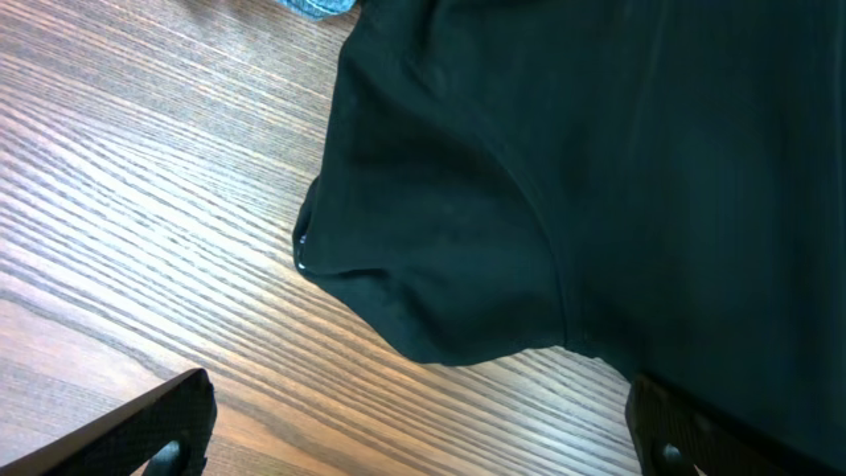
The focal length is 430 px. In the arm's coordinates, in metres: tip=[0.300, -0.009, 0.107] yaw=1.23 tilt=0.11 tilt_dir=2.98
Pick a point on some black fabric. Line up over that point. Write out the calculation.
Black fabric: pixel (576, 192)
Going straight down, the gripper lands at: (427, 229)
Gap right in the picture ~ 0.070 m
Gap up in the picture ~ 0.017 m
Picture right, in the arm's axes = (cos(yaw), sin(yaw)) = (cos(1.23), sin(1.23)) = (0.334, 0.942)
Picture up, in the arm's axes = (-sin(yaw), cos(yaw)) = (-0.942, 0.334)
Move = gap right * picture right + gap up * picture up = 0.070 * (0.334, 0.942) + 0.017 * (-0.942, 0.334) = (0.007, 0.072) m
Target = tip + move = (0.300, -0.009) + (0.007, 0.072) = (0.307, 0.063) m
Distance to move = sqrt(0.007**2 + 0.072**2) = 0.072 m
Lined up to begin with (within 0.02 m)? 0.072 >= 0.02, so no
